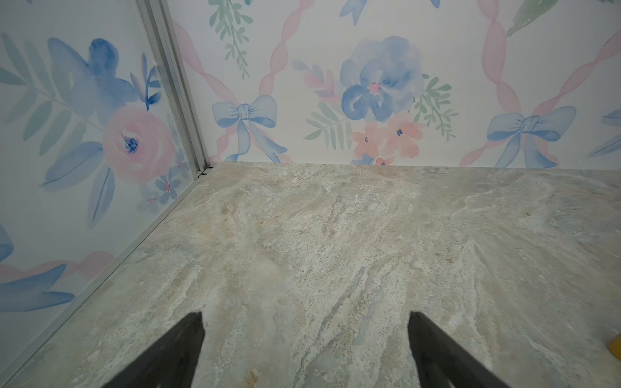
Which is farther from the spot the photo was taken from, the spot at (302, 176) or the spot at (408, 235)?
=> spot at (302, 176)
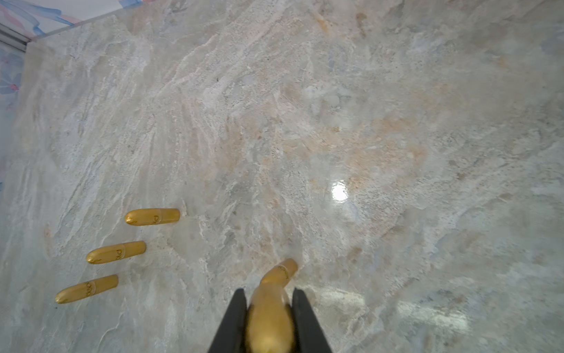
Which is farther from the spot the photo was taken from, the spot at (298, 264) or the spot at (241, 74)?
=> spot at (241, 74)
